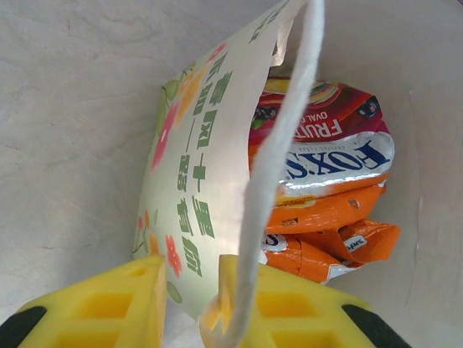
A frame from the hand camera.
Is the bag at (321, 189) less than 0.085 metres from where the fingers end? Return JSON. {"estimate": false}
